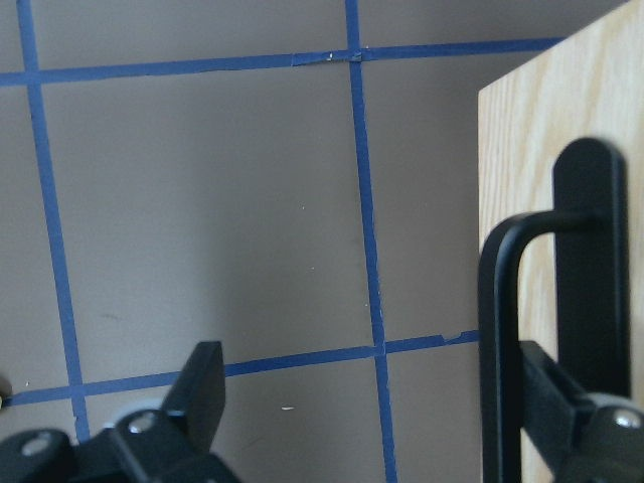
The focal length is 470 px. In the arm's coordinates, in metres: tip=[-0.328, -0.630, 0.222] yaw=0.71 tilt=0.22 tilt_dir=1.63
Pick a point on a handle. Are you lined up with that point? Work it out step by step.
Handle: at (498, 333)
Going straight down, the gripper lands at: (314, 279)
Offset right in the picture ≈ 0.033 m
Offset up in the picture ≈ 0.012 m, after correcting for the viewing angle (in raw pixels, the point is below the landing spot)
Picture right, in the arm's axes = (cos(yaw), sin(yaw)) = (cos(0.71), sin(0.71)) = (0.758, 0.652)
Picture up, in the arm's axes = (-sin(yaw), cos(yaw)) = (-0.652, 0.758)
Move = offset right × picture right + offset up × picture up = 0.033 × (0.758, 0.652) + 0.012 × (-0.652, 0.758) = (0.017, 0.031) m
New position = tip + move = (-0.328, -0.630) + (0.017, 0.031) = (-0.311, -0.599) m
Length of the move = √(0.017² + 0.031²) = 0.035 m
Lined up (within 0.02 m)? 0.035 ≥ 0.02, so no
